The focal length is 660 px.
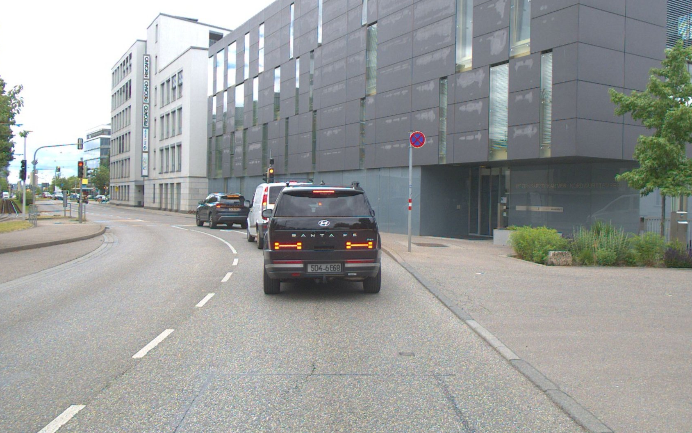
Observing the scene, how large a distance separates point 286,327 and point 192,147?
5520 centimetres

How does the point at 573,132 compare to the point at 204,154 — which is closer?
the point at 573,132

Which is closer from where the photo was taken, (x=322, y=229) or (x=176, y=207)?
(x=322, y=229)

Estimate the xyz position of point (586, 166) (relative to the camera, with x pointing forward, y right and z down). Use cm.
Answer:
(2319, 846, -169)

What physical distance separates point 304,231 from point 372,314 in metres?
1.69

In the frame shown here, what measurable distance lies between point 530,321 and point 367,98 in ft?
77.6

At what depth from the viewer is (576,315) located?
28.3 feet

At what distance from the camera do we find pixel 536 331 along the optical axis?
7.66 m

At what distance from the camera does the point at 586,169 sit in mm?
23305

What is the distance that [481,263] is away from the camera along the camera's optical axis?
15289 mm

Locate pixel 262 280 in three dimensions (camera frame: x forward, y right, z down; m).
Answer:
(12.41, -1.56, 1.14)

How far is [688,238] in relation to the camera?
18.6m

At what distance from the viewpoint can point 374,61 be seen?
30.5 meters

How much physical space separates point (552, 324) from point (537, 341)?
1.01m

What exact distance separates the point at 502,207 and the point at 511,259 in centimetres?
956

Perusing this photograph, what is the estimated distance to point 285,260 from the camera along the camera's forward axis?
32.2ft

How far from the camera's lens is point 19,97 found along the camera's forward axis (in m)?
18.8

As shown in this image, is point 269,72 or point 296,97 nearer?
point 296,97

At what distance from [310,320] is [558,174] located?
1815 cm

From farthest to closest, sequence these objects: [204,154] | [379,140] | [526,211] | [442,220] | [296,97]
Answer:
[204,154], [296,97], [379,140], [442,220], [526,211]

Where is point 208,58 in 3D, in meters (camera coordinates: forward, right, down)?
(61.34, -12.85, -13.95)

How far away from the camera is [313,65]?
36.5 m

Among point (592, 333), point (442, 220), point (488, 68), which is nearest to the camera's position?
point (592, 333)
